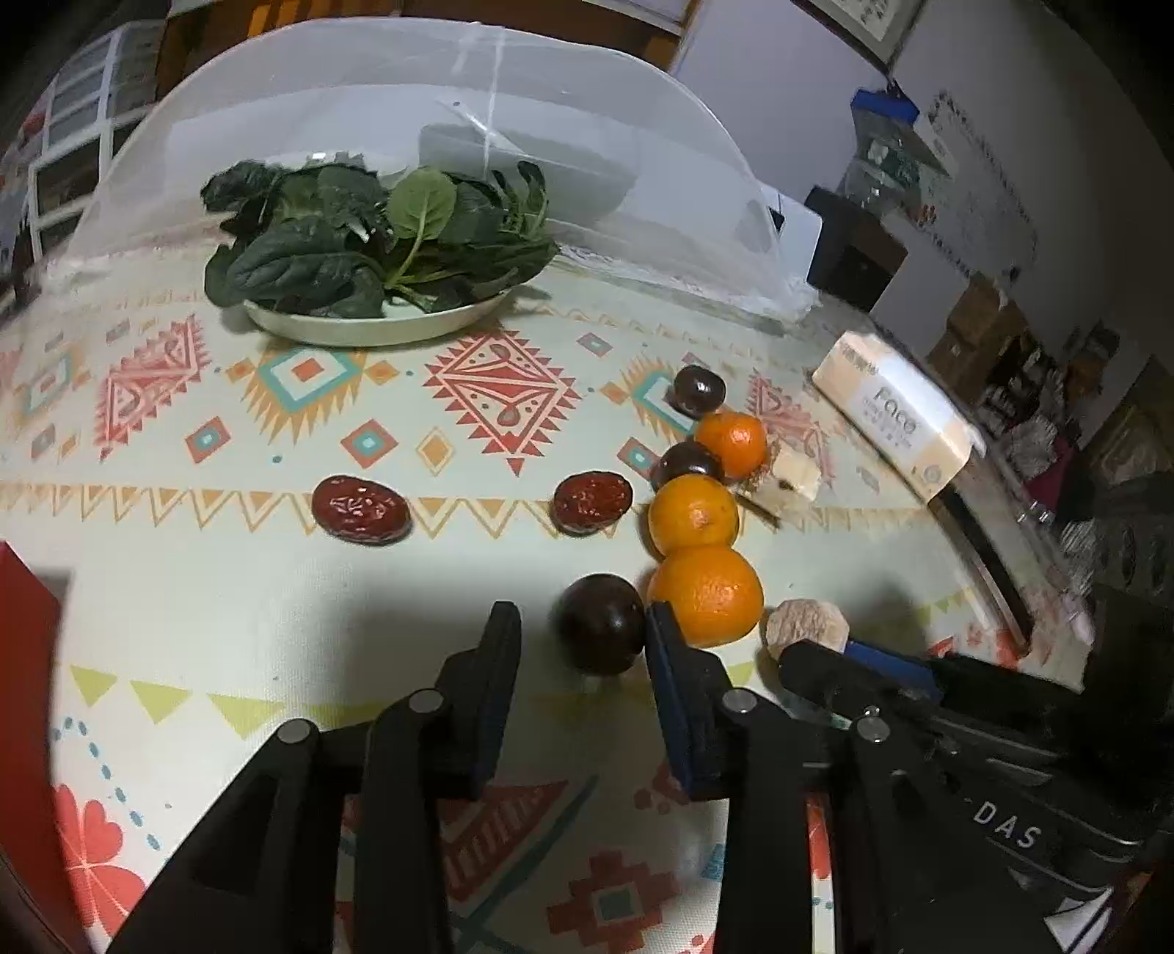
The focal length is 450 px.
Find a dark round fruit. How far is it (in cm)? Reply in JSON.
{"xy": [601, 610], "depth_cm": 11.5}
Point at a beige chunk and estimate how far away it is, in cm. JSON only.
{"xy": [817, 621], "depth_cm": 13.6}
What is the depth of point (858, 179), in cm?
107.1
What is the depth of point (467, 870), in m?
0.081
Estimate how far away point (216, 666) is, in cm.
8.8
